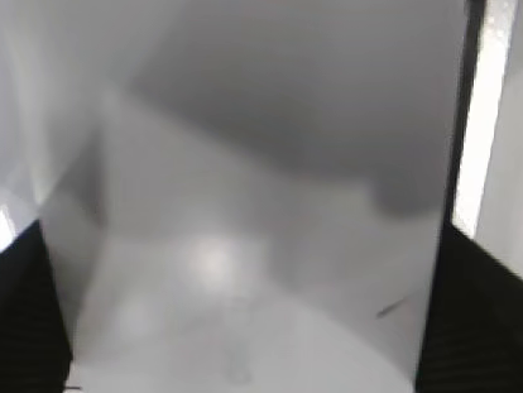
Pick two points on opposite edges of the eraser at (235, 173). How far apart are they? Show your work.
Real size ≈ 5.5 cm
Edge pixels: (62, 173), (446, 173)
Size in the image = 446 − 62 = 384 px
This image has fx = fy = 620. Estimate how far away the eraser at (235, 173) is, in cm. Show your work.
Depth = focal length × real size / size in the image = 620 × 5.5 / 384 = 8.9 cm
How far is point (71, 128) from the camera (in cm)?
8.7
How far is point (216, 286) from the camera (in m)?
0.096
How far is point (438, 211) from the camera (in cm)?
9.0
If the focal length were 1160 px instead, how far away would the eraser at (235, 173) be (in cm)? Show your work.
Depth = focal length × real size / size in the image = 1160 × 5.5 / 384 = 16.6 cm
